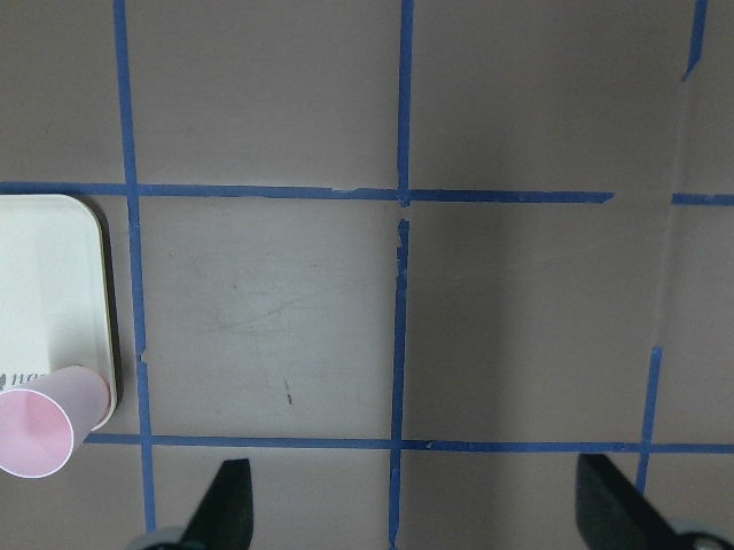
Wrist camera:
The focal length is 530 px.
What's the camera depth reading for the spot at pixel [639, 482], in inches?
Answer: Approx. 20.6 inches.
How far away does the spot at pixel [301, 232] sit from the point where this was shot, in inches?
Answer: Approx. 18.7 inches.
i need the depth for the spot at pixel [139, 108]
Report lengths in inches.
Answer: Approx. 18.0 inches.
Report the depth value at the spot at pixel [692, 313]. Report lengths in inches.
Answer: Approx. 19.3 inches.
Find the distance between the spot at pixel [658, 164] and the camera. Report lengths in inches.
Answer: Approx. 18.2 inches.
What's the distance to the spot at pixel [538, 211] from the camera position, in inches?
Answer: Approx. 18.6 inches.
